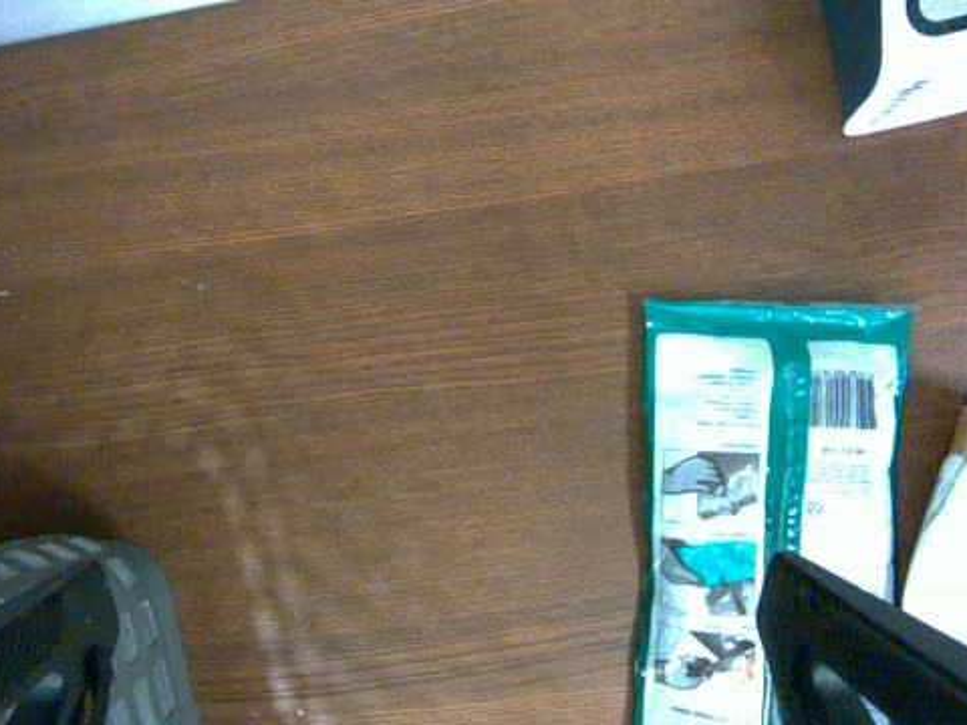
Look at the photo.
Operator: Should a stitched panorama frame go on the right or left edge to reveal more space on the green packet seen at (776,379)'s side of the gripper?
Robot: right
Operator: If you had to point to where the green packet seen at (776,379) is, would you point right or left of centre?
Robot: right
